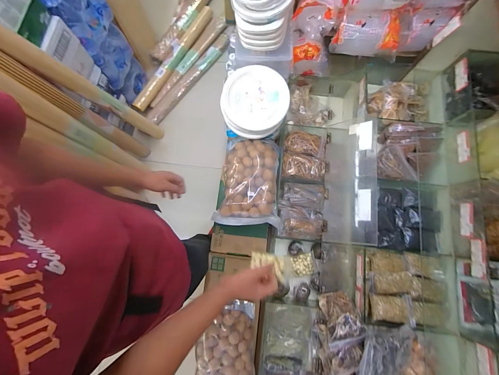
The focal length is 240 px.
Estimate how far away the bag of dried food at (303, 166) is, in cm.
85.6
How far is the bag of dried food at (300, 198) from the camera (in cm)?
83.8
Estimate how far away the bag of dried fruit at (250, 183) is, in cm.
81.7
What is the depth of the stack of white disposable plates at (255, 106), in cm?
82.1
